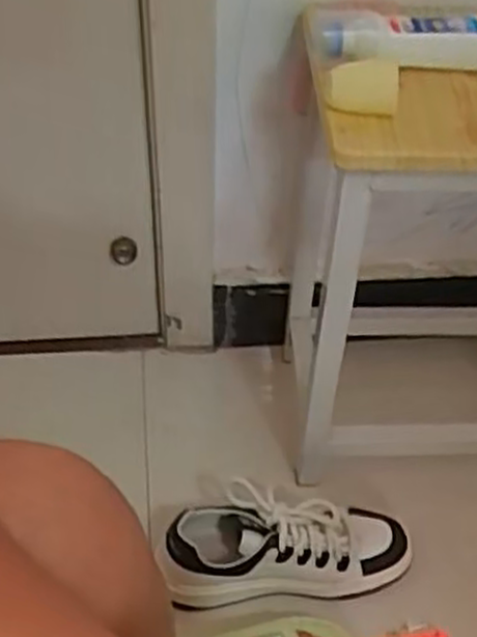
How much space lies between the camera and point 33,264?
102.0 centimetres

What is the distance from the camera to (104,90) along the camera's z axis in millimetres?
902

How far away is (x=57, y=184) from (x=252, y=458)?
42.0 centimetres

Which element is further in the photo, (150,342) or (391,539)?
(150,342)

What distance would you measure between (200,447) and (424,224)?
1.347ft

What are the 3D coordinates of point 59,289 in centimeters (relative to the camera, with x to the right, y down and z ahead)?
(-22.1, -3.4, 103.8)

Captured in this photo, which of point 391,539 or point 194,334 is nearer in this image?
point 391,539

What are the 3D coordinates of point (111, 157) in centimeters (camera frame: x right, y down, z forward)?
(-14.0, -17.7, 94.5)

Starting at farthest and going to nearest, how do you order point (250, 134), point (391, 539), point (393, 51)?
point (250, 134), point (391, 539), point (393, 51)

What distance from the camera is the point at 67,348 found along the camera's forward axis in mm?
1077

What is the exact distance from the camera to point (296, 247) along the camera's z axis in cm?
96.9

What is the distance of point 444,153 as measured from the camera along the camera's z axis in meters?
0.600

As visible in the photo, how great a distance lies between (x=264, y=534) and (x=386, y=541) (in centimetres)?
13.9

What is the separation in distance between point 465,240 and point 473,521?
335 mm

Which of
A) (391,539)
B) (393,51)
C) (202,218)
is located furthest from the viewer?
(202,218)

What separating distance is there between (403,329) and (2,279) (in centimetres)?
49.7

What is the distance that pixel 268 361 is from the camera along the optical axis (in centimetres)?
105.9

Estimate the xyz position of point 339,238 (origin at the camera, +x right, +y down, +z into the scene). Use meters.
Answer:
(0.085, -0.066, 0.689)

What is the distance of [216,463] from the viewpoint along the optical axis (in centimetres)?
108.7

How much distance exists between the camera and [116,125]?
3.046 ft

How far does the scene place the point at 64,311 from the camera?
105.3 cm

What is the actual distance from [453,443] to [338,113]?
0.405 meters
